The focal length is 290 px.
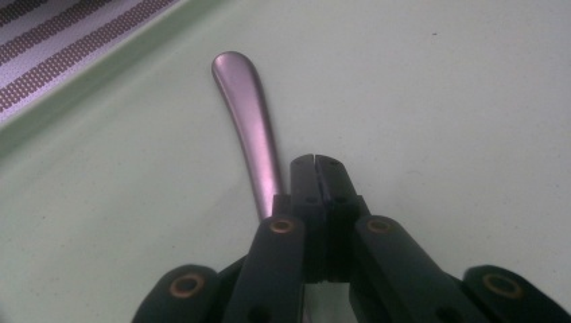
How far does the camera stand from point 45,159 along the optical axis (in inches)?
4.57

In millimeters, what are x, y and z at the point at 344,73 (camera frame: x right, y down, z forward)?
(27, -41, 135)

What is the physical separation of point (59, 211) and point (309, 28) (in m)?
0.133

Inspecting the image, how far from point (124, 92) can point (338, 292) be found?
119mm

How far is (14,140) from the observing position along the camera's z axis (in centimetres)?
11.4

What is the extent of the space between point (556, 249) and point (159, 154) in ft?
0.526

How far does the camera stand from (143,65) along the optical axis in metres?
0.131

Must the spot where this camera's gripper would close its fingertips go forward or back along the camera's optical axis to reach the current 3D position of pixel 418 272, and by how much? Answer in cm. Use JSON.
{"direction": "back", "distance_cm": 6.2}

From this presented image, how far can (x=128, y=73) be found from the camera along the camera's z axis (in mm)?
129

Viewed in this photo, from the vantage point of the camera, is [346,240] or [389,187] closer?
[346,240]

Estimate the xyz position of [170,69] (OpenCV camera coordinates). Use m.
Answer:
(-0.052, -0.042, 0.132)

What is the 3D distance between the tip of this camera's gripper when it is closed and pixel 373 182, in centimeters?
2.6

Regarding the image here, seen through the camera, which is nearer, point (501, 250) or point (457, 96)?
point (501, 250)

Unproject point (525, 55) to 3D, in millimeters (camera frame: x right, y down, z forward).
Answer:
(119, -52, 143)

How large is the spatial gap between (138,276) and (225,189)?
4.3 cm

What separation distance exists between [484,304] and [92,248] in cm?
11.9

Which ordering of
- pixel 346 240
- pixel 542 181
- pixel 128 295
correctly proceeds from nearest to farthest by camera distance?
pixel 346 240 < pixel 128 295 < pixel 542 181

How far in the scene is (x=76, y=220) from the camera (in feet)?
0.358

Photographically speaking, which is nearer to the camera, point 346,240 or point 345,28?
point 346,240

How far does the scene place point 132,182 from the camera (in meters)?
0.115

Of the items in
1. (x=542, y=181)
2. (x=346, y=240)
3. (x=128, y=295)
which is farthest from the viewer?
(x=542, y=181)

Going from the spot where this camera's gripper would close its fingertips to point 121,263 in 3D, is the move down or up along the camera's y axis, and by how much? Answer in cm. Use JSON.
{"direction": "down", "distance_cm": 2.9}

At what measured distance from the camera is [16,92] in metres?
0.130

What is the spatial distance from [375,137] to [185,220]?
0.275 ft

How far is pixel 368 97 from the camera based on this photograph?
13.1 cm

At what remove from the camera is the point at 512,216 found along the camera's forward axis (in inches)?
4.55

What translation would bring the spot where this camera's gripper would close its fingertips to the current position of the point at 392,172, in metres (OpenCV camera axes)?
(0.034, -0.003, 0.006)
